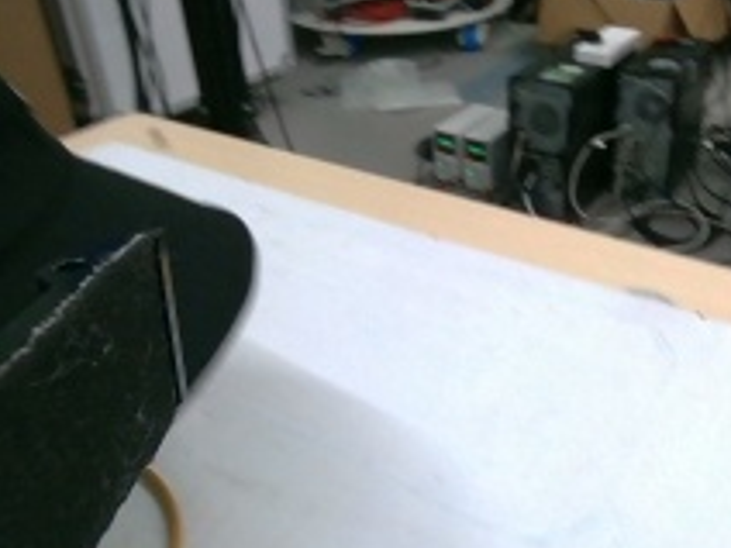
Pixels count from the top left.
Query: Report the point-to-point distance between the point at (x=129, y=401) and the point at (x=456, y=153). (in feet) Digits only.
Result: 6.5
Query: Report the point-to-point distance between the point at (x=32, y=511) and the point at (x=456, y=46). (in feet) Digits only.
Result: 10.7
Query: Report the point-to-point distance between the point at (x=605, y=15) and the point at (x=291, y=94). (in feet) Digits only.
Result: 3.9
Query: I'm trying to tell which is farther from the camera, the point at (x=456, y=153) or the point at (x=291, y=94).
Result: point at (x=291, y=94)
